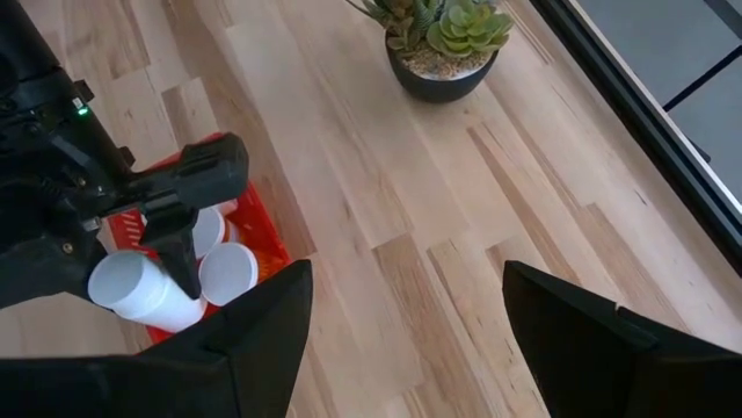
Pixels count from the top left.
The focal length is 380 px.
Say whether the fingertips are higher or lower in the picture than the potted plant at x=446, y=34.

In the picture, the fingertips appear lower than the potted plant at x=446, y=34.

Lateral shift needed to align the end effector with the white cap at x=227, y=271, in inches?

Something like 4.6 inches to the left.

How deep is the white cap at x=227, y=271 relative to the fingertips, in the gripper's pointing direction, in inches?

5.6 inches forward.

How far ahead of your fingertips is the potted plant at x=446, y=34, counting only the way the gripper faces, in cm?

Around 24.9 centimetres forward.

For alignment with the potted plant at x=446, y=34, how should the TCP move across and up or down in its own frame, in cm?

Shift 4.7 centimetres to the right and 8.3 centimetres up.

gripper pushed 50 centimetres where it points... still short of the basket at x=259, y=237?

no

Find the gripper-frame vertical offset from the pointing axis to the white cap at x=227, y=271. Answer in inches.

The up/down offset of the white cap at x=227, y=271 from the tool axis, in the gripper frame, is 3.2 inches down.

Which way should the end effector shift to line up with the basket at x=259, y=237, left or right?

Left, no doubt.

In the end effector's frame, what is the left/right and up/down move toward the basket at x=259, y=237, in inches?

Aligning the claw with the basket at x=259, y=237 in the tool frame takes 4.3 inches to the left and 3.0 inches down.

